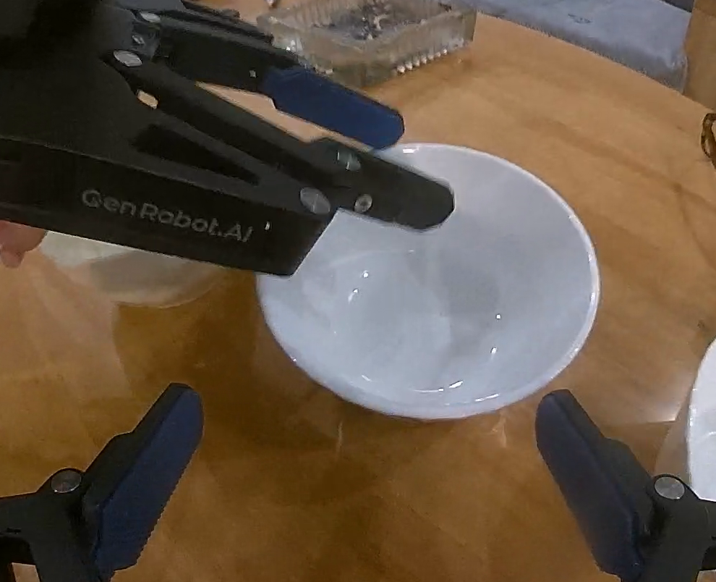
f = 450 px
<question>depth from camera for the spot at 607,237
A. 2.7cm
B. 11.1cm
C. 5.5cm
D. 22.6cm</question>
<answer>D.</answer>
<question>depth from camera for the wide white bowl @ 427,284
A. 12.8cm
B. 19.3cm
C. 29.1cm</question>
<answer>B.</answer>
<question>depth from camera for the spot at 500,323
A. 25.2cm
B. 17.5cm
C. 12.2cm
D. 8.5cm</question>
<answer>B.</answer>
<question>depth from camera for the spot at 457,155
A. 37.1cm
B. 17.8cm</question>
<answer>B.</answer>
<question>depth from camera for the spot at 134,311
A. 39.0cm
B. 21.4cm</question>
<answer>B.</answer>
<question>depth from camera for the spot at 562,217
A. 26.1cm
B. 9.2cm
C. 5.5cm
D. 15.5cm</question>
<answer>D.</answer>
